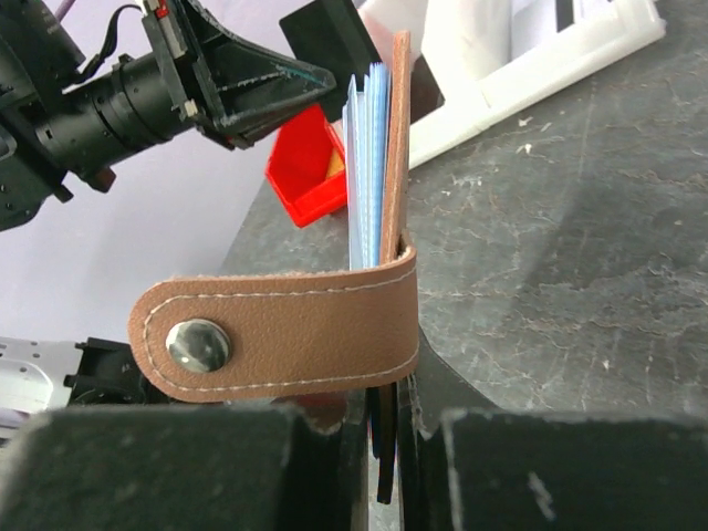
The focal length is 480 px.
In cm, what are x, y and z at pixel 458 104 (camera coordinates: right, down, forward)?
(7.1, -10.9, 31.8)

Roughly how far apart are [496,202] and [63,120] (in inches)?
11.78

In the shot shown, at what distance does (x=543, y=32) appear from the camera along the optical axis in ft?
1.07

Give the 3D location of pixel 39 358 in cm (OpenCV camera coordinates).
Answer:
(-29.9, 8.9, 47.5)

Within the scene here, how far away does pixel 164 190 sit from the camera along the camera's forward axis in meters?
0.78

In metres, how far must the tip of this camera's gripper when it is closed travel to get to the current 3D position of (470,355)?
0.16

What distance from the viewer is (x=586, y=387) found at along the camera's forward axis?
0.22 metres

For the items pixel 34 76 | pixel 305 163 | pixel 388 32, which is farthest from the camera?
pixel 305 163

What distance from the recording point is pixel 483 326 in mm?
288

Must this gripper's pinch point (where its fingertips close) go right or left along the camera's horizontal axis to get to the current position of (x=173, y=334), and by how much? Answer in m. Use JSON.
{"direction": "left", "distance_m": 0.036}

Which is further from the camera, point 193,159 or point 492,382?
point 193,159

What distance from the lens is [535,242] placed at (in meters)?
0.28

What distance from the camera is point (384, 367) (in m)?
0.08

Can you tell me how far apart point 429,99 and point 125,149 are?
0.803 feet

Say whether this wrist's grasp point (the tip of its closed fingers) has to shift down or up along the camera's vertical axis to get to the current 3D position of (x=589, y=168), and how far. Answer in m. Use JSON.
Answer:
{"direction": "up", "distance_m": 0.074}

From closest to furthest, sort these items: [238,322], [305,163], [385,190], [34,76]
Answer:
1. [238,322]
2. [385,190]
3. [34,76]
4. [305,163]

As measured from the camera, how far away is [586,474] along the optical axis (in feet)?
0.10

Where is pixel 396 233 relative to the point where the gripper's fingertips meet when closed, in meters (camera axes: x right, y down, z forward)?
(-0.001, -0.023, -0.058)

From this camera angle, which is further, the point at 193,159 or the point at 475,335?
the point at 193,159

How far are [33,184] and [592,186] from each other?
36.7 cm

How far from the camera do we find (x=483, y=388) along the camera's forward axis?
26.9cm

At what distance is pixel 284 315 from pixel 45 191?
1.152 feet

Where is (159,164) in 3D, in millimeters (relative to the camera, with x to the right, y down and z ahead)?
(-299, -157, 764)

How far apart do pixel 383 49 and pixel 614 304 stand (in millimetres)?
335

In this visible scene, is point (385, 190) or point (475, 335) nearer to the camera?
point (385, 190)

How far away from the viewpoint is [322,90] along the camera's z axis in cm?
33.3

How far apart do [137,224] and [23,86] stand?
0.48 m
